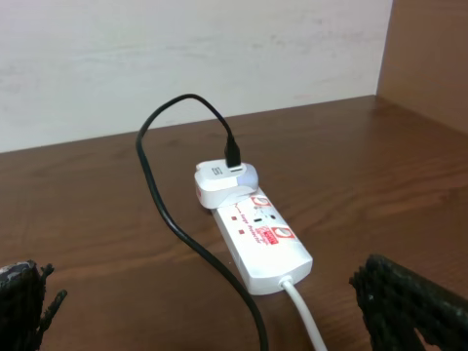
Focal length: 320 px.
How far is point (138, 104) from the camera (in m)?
0.592
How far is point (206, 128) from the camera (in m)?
0.602
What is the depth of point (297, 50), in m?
0.608
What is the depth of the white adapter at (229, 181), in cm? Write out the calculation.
Physical span ≈ 6.8 cm
Edges: (196, 187), (257, 177)
Span in the image = √((257 - 196)² + (187 - 177)²) = 62 px
Distance = focal length × physical span / span in the image = 320 × 6.8 / 62 = 35.1 cm
